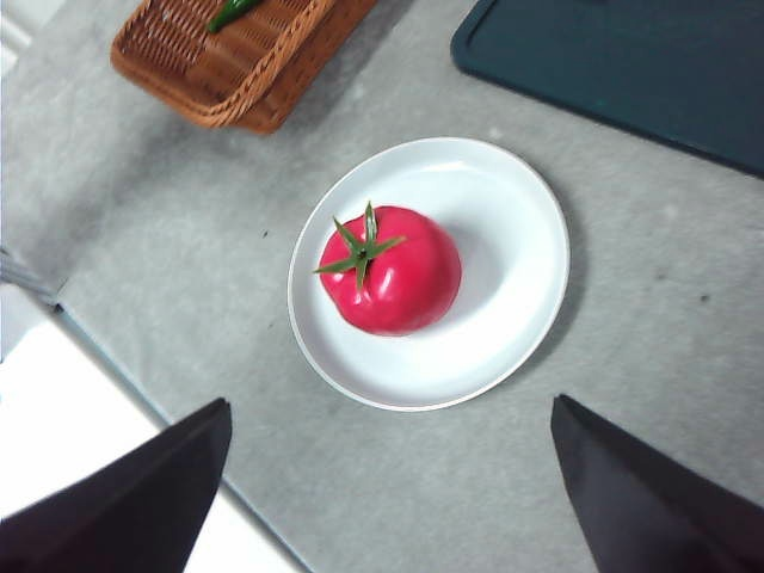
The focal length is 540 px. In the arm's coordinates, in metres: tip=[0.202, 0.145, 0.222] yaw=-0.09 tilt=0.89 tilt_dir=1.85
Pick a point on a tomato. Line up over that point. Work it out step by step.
Tomato: at (390, 265)
Spot straight below the gripper: (538, 488)
Offset right in the picture ≈ -0.055 m
Offset up in the picture ≈ 0.108 m
Picture right, in the arm's axes = (cos(yaw), sin(yaw)) = (cos(-0.09), sin(-0.09)) = (0.996, -0.090)
Picture up, in the arm's axes = (-sin(yaw), cos(yaw)) = (0.090, 0.996)
Move = offset right × picture right + offset up × picture up = -0.055 × (0.996, -0.090) + 0.108 × (0.090, 0.996) = (-0.045, 0.113) m
Goal = tip + move = (0.202, 0.145) + (-0.045, 0.113) = (0.157, 0.258) m
Distance to move = √((-0.045)² + 0.113²) = 0.122 m
Lined up already (within 0.02 m)? 0.122 ≥ 0.02, so no
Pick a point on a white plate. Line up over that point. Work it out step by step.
White plate: at (499, 211)
Spot straight below the gripper: (538, 488)
Offset right in the picture ≈ -0.005 m
Offset up in the picture ≈ 0.168 m
Picture right, in the arm's axes = (cos(yaw), sin(yaw)) = (cos(-0.09), sin(-0.09)) = (0.996, -0.090)
Picture up, in the arm's axes = (-sin(yaw), cos(yaw)) = (0.090, 0.996)
Move = offset right × picture right + offset up × picture up = -0.005 × (0.996, -0.090) + 0.168 × (0.090, 0.996) = (0.010, 0.168) m
Goal = tip + move = (0.202, 0.145) + (0.010, 0.168) = (0.212, 0.313) m
Distance to move = √(0.010² + 0.168²) = 0.168 m
Lined up already (within 0.02 m)? 0.168 ≥ 0.02, so no
